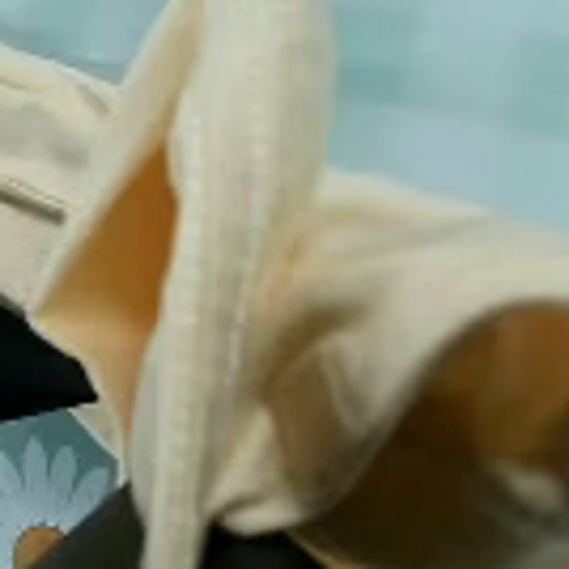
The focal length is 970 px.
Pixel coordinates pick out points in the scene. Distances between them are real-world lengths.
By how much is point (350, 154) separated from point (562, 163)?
0.085m

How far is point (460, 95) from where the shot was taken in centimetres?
41.4

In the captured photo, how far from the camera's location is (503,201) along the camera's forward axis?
40.8 centimetres

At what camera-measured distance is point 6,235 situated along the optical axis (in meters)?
0.485

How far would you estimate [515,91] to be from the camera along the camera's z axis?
0.407 metres

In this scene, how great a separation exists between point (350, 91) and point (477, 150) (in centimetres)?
6.0

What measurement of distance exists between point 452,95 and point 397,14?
0.043 metres

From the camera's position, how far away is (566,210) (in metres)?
0.399

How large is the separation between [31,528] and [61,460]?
0.128 ft

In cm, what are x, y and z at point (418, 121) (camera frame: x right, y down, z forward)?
(5.5, -6.8, 41.9)

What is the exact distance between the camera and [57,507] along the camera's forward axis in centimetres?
46.8

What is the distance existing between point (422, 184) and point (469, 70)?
1.95 inches

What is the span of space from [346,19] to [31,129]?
0.536 feet

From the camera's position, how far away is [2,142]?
0.484 meters

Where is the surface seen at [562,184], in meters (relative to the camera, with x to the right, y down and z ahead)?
(0.108, -0.039, 0.400)

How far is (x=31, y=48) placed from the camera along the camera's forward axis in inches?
18.79

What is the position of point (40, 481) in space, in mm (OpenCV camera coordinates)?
(-121, 98, 471)

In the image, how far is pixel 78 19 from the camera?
1.543 ft
